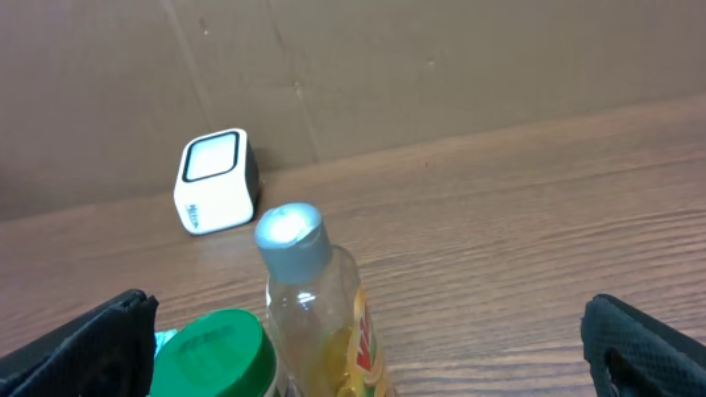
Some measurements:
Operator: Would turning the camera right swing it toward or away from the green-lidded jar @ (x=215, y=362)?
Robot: Away from.
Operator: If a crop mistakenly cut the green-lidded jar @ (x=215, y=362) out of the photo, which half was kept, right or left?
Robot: Right.
